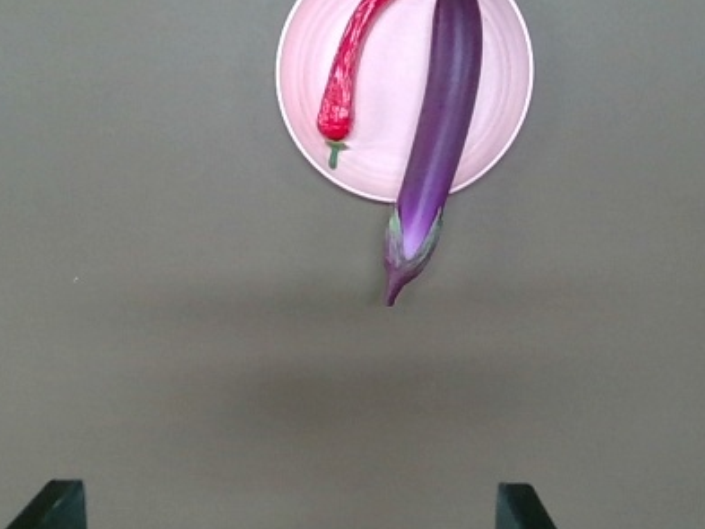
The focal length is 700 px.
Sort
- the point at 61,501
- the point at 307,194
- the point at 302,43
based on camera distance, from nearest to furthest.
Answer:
the point at 61,501, the point at 302,43, the point at 307,194

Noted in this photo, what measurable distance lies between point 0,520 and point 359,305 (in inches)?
14.82

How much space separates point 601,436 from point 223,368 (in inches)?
12.86

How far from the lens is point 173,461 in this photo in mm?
606

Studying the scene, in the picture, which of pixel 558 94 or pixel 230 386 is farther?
pixel 230 386

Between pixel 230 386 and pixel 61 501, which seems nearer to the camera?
pixel 61 501

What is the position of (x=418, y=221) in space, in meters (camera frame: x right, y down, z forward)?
(0.048, -0.032, 0.508)

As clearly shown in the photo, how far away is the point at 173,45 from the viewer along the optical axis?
1.790 feet

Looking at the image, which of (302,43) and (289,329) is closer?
(302,43)

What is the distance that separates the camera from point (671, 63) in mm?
547

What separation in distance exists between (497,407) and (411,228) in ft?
0.62

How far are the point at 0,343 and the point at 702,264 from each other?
593 mm

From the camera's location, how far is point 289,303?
58.2 centimetres

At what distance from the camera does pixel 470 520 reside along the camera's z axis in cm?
61.2

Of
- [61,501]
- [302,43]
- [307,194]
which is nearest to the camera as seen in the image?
[61,501]

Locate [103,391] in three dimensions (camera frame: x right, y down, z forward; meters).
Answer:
(-0.214, 0.109, 0.596)

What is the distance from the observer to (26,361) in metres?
0.59

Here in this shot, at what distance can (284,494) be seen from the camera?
610mm

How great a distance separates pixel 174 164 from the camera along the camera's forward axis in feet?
1.85

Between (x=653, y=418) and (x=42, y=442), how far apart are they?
20.74 inches

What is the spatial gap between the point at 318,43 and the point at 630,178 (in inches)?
10.74

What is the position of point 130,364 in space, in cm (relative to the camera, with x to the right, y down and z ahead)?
(-19.0, 8.5, 59.2)

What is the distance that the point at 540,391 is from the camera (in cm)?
59.4
